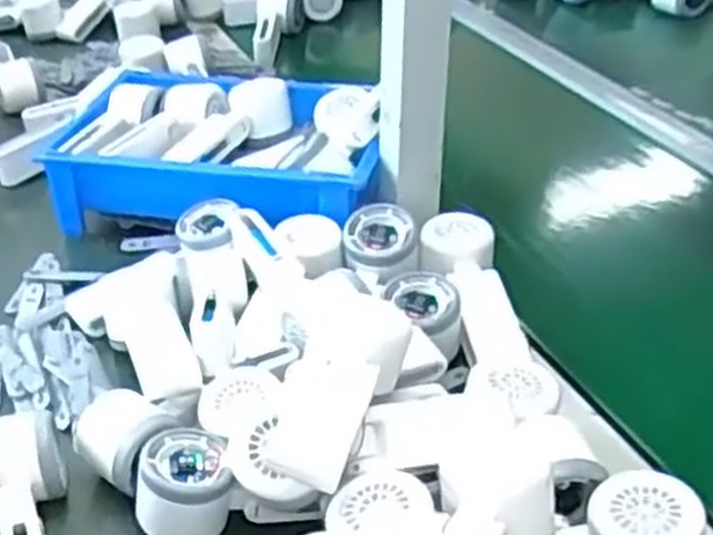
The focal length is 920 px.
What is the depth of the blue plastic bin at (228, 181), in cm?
87.3
